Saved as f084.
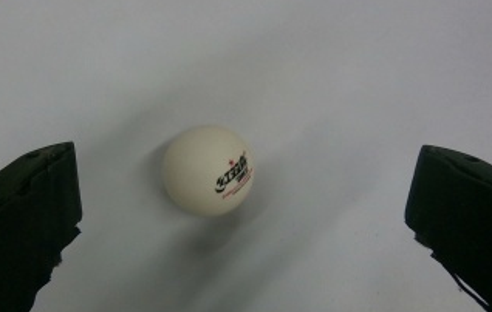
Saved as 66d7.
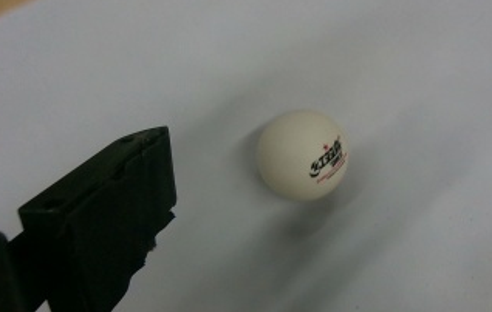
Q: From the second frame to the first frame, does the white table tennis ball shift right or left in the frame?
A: Left
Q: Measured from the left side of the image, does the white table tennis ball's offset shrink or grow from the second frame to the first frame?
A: Shrink
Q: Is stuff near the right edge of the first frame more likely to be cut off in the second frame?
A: Yes
